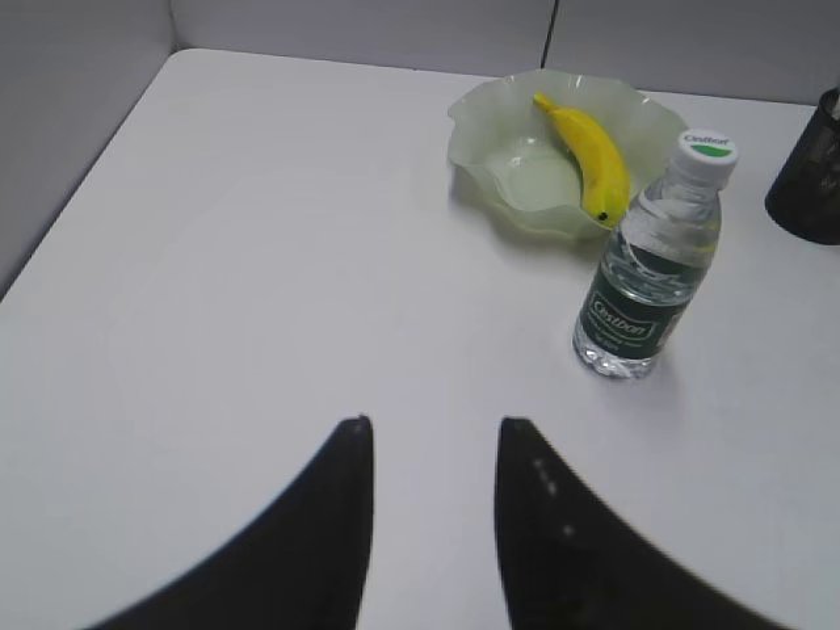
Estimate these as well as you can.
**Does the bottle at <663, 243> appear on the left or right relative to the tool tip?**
right

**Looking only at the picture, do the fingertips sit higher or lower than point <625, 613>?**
higher

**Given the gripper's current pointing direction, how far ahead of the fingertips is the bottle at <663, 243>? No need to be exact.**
24 cm

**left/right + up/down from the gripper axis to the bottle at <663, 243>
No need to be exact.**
right 13 cm / down 3 cm

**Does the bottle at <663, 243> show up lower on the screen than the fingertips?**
no

